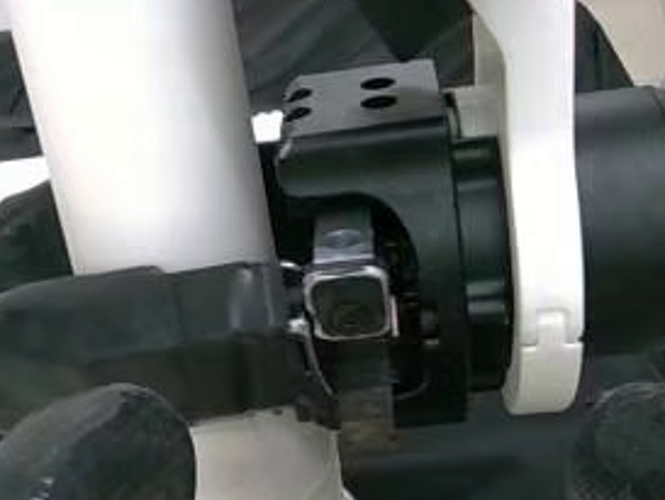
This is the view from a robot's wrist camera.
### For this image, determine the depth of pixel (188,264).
Close to 17.6 cm.

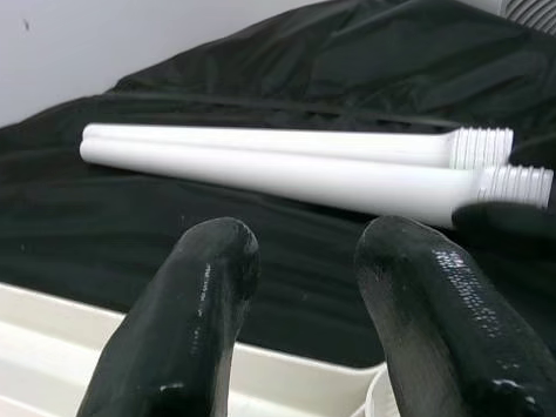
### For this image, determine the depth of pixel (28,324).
Close to 26.6 cm.

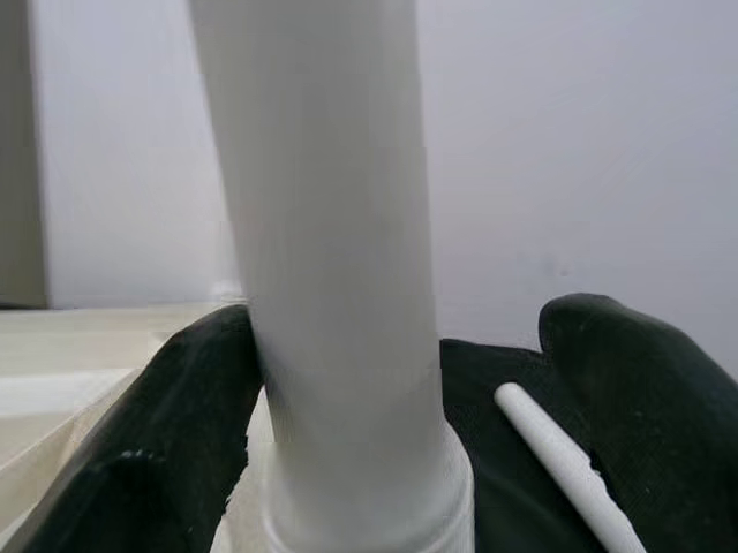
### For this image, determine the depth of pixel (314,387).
Close to 8.0 cm.

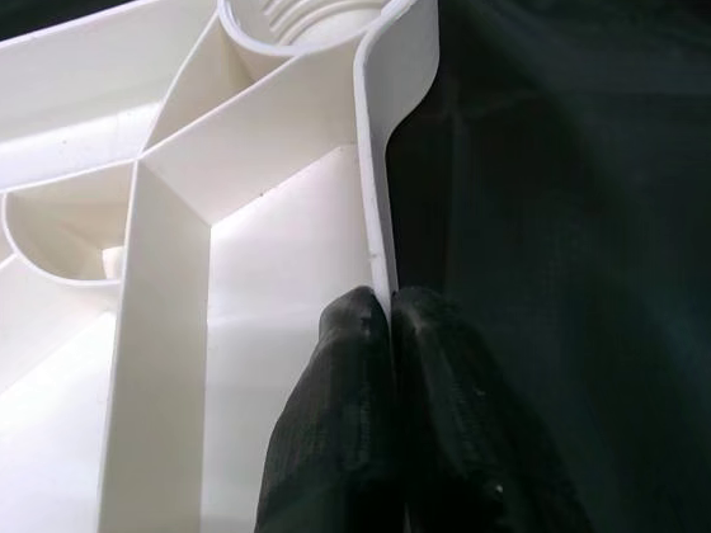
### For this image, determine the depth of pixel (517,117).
Close to 14.7 cm.

